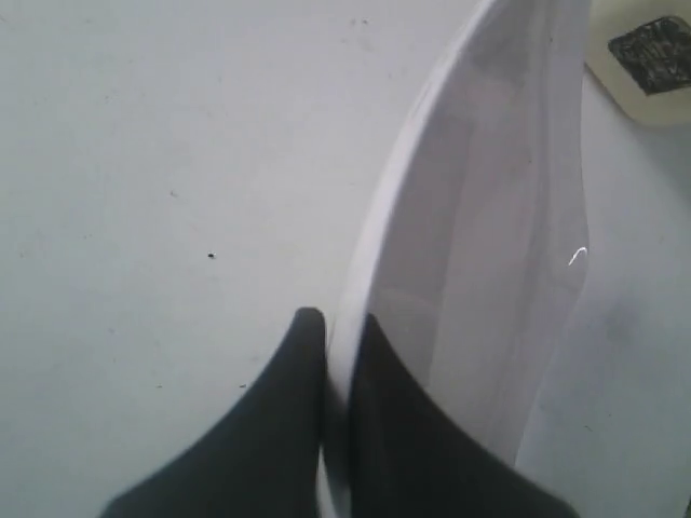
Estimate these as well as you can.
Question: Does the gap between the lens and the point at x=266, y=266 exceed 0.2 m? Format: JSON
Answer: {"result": true}

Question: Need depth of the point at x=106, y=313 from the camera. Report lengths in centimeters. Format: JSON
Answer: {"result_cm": 26}

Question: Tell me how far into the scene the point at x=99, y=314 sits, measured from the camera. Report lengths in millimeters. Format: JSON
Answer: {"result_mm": 255}

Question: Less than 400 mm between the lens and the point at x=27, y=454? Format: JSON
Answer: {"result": true}

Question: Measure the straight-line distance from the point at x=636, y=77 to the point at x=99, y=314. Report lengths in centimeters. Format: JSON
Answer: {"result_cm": 35}

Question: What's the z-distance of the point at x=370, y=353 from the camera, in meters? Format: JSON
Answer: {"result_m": 0.10}

